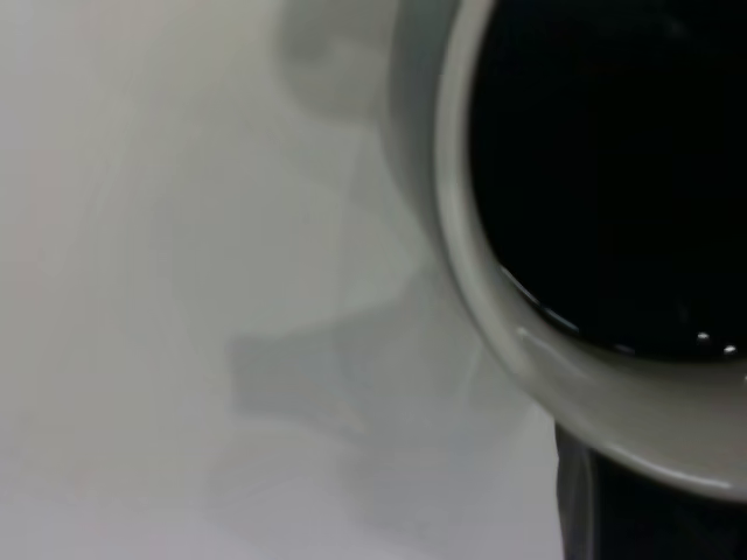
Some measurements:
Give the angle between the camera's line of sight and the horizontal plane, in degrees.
71
